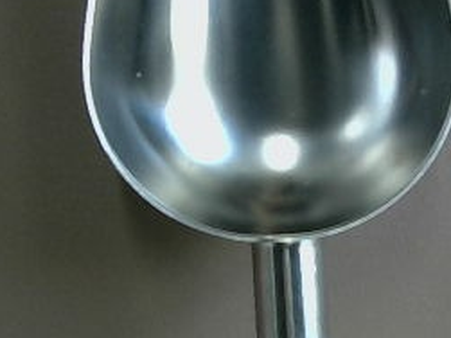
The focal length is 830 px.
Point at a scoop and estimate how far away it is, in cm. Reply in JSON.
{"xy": [270, 67], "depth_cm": 23.3}
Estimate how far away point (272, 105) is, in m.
0.231
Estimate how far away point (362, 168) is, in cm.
21.9
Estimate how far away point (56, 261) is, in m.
0.253
